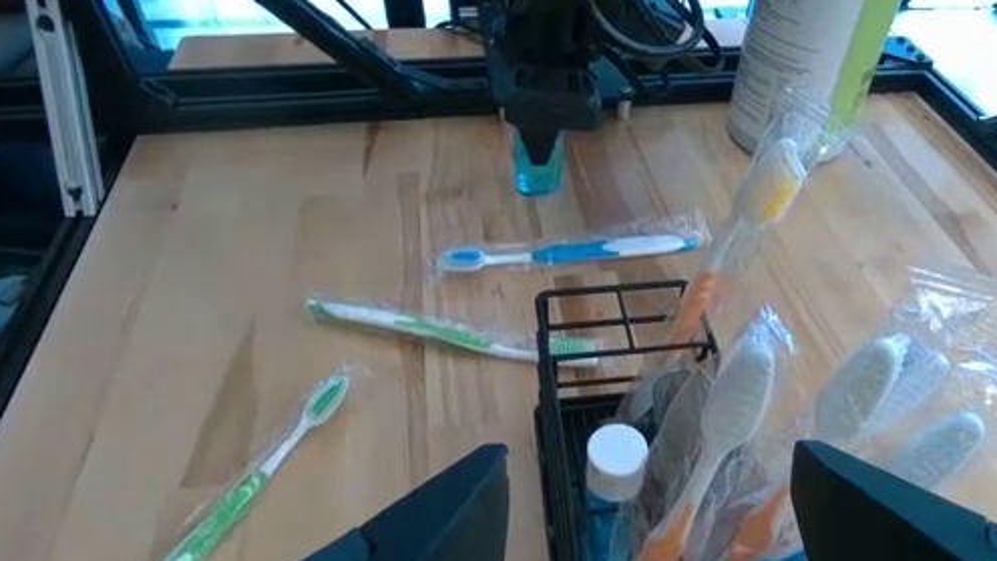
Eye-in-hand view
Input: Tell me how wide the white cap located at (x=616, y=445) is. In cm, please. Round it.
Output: 2 cm
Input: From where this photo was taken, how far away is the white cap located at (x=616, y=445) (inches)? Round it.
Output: 10 in
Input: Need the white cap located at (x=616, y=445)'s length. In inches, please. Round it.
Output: 1 in
